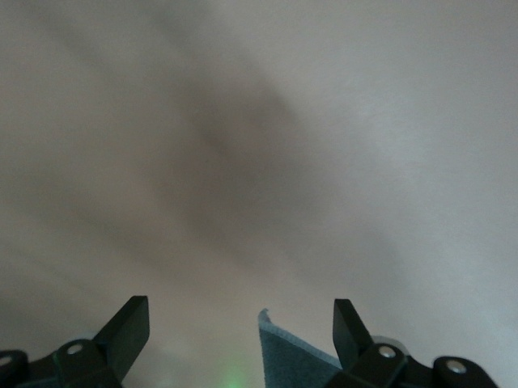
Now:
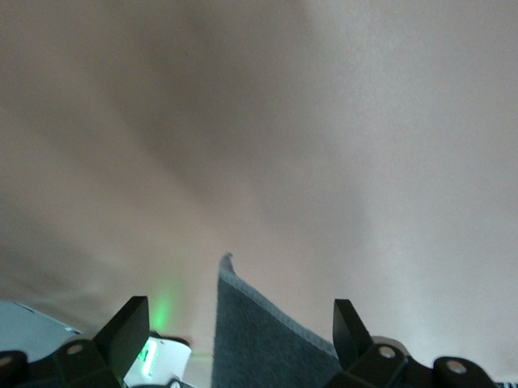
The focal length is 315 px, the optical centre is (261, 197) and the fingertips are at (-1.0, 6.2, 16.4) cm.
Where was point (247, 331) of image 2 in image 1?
[288, 367]
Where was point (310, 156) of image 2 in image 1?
[329, 213]
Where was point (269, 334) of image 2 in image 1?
[306, 367]
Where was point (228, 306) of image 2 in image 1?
[269, 349]
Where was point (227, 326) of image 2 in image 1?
[271, 366]
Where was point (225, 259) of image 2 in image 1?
[262, 314]
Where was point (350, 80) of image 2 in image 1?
[341, 146]
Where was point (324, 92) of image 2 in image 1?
[323, 160]
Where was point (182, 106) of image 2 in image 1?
[212, 199]
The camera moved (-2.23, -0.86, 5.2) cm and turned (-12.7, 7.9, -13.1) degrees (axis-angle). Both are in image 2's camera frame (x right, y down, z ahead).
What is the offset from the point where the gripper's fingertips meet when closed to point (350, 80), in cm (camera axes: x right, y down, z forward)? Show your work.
Same point in image 1: (341, 146)
Lens distortion: small
Without the rotation = (341, 146) rotated by (12.7, -7.9, 13.1) degrees = (317, 89)
Parallax in x = 317 − 350 = -33 px
Pixels from centre = 317 − 261 = 56 px
Depth = (focal length × move right − pixels from centre × move ahead) / parallax = (315 × (-2.23) − 56 × 5.2) / (-33) = (-702.45 − 291.2) / (-33) = -993.65 / (-33) = 30.1 cm
Right of the camera = (x − centre x) × depth / focal length = (350 − 261) × 30.1 / 315 = 8.5 cm
Down from the camera = (y − centre y) × depth / focal length = (80 − 197) × 30.1 / 315 = -11.2 cm
From the fingertips = (right, down, depth) − fingertips = (8.5, -11.2, 30.1) − (-1.0, 6.2, 16.4) = (9.5, -17.4, 13.7) cm
If I closed now, would that point be between the fingertips? no
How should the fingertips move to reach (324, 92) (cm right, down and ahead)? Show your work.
Same point in image 1: (323, 160)
Lens distortion: small
Without the rotation = (323, 160) rotated by (12.7, -7.9, 13.1) degrees = (296, 99)
Parallax in x = 296 − 324 = -28 px
Pixels from centre = 296 − 261 = 35 px
Depth = (focal length × move right − pixels from centre × move ahead) / parallax = (315 × (-2.23) − 35 × 5.2) / (-28) = (-702.45 − 182) / (-28) = -884.45 / (-28) = 31.6 cm
Right of the camera = (x − centre x) × depth / focal length = (324 − 261) × 31.6 / 315 = 6.3 cm
Down from the camera = (y − centre y) × depth / focal length = (92 − 197) × 31.6 / 315 = -10.5 cm
From the fingertips = (right, down, depth) − fingertips = (6.3, -10.5, 31.6) − (-1.0, 6.2, 16.4) = (7.3, -16.7, 15.2) cm
If I closed now, would that point be between the fingertips? no
